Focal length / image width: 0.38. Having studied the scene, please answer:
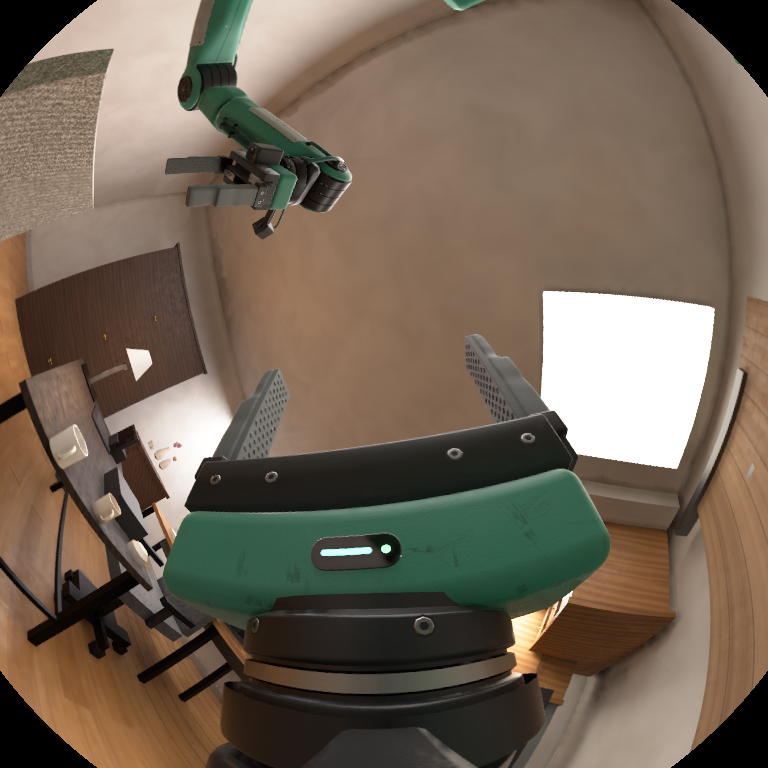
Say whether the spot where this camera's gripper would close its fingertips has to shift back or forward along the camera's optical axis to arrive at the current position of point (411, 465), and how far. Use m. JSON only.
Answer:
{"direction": "back", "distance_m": 0.094}

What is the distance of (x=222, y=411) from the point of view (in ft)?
12.285

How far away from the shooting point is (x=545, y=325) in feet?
4.222

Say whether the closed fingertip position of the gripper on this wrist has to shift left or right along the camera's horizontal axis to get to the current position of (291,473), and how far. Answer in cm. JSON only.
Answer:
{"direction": "left", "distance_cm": 1.9}

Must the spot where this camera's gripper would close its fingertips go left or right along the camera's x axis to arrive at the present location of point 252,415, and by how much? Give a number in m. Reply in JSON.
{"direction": "left", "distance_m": 0.055}

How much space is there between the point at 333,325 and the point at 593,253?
191.3cm

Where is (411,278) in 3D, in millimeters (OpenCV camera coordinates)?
(173, -663, 1727)

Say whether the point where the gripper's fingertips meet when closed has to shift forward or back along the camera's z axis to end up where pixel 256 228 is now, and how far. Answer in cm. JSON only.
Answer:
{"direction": "forward", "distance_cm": 19.4}

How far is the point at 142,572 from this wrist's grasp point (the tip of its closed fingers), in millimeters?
1212

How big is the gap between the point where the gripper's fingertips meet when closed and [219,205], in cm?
23.1

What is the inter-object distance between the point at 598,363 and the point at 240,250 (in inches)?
136.54

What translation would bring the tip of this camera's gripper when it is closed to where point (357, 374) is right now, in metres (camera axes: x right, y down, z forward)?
(-0.209, -0.067, 2.183)

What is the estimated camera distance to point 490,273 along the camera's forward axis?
1422 mm

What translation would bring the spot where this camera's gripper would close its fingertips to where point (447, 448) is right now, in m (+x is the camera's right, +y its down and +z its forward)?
(0.023, 0.027, -0.091)

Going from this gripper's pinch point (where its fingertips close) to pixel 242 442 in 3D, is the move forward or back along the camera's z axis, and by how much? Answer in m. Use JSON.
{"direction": "back", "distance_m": 0.055}

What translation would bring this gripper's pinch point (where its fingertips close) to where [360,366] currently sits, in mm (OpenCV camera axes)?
(-180, -129, 2127)

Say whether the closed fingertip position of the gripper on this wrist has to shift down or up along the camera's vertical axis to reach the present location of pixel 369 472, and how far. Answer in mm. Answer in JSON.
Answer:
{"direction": "down", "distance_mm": 33}

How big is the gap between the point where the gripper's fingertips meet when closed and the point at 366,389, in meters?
2.189

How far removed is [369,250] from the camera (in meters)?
1.825

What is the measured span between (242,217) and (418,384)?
2.637 metres
